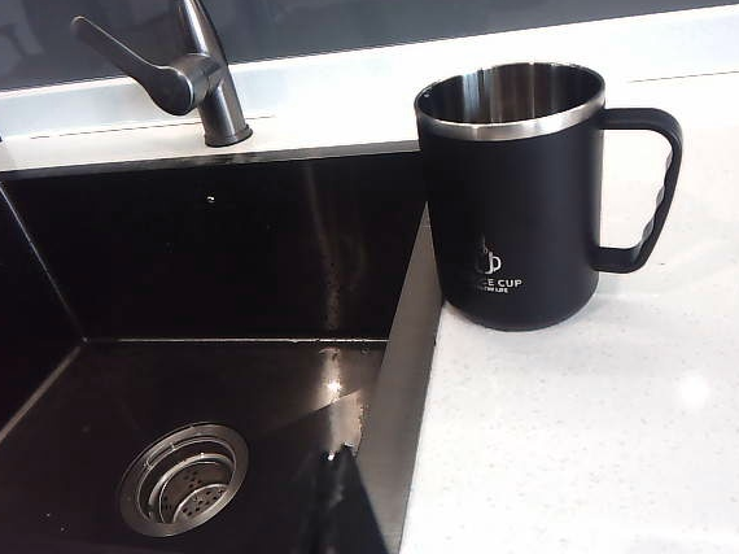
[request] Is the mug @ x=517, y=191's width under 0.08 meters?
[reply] no
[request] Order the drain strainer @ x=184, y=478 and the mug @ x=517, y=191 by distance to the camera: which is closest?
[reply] Should be the mug.
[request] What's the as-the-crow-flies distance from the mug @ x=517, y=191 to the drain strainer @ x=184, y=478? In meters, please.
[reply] 0.355 meters or so.
